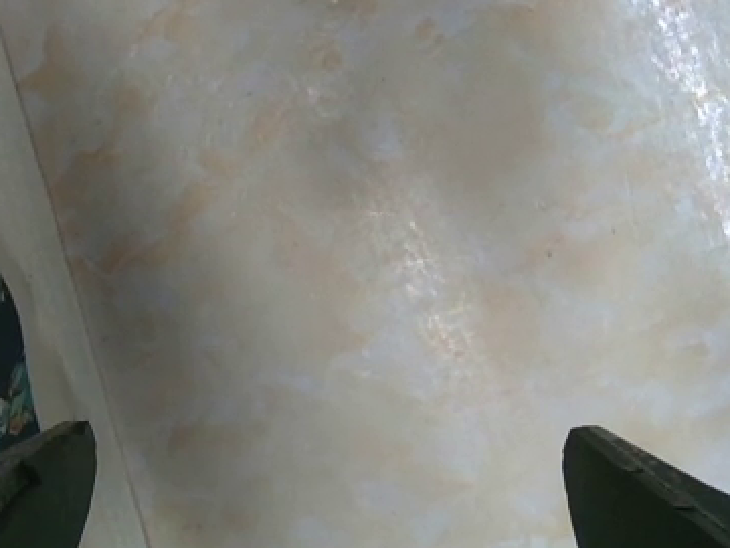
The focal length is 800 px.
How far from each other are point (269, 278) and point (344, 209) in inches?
1.33

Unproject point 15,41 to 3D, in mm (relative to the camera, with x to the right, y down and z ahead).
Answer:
(-103, -68, 234)

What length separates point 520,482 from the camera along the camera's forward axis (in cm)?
26.5

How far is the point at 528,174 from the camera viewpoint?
0.740ft

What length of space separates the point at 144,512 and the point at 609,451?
0.22m

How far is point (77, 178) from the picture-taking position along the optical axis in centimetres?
24.7

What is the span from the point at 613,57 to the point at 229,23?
0.10 metres

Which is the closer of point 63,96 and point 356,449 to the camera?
point 63,96

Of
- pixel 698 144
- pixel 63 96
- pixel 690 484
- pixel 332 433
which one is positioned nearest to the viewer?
pixel 690 484

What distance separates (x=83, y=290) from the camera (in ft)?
0.86

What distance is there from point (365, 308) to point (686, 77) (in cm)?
11.1

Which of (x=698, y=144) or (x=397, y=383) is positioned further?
(x=397, y=383)

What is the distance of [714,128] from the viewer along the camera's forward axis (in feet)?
0.70

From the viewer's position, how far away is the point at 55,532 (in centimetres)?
12.5

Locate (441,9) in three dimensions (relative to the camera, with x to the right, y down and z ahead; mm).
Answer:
(20, -69, 213)

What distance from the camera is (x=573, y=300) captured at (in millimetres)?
237

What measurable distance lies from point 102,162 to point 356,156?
0.08m

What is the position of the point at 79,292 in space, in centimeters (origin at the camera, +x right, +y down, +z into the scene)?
(-9.5, 0.6, 26.3)

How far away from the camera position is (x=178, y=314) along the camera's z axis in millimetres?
261

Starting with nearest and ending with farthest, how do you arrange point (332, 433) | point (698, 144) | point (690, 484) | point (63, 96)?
point (690, 484)
point (698, 144)
point (63, 96)
point (332, 433)

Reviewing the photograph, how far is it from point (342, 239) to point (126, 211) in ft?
0.23

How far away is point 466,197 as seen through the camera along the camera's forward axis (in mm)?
231

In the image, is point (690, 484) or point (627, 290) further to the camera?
point (627, 290)
